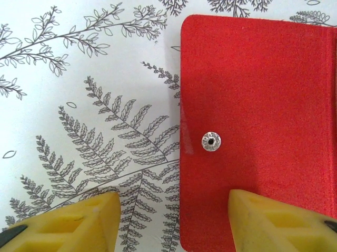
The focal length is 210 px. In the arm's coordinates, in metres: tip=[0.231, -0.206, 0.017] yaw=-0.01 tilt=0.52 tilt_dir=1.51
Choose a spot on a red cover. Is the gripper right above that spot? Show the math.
Red cover: at (258, 105)
Spot straight below the gripper: (173, 198)
Error right in the image ≈ 0.041 m
Error up in the image ≈ 0.044 m
Image right, in the arm's axes = (cos(yaw), sin(yaw)) = (cos(-0.01), sin(-0.01)) = (1.000, -0.010)
Image up, in the arm's axes = (-sin(yaw), cos(yaw)) = (0.010, 1.000)
Move = error right * image right + error up * image up = 0.041 * (1.000, -0.010) + 0.044 * (0.010, 1.000) = (0.041, 0.044) m
Goal = tip + move = (0.231, -0.206) + (0.041, 0.044) = (0.272, -0.162) m
Length of the move = sqrt(0.041^2 + 0.044^2) = 0.060 m
Lined up (within 0.02 m)? 0.060 >= 0.02, so no
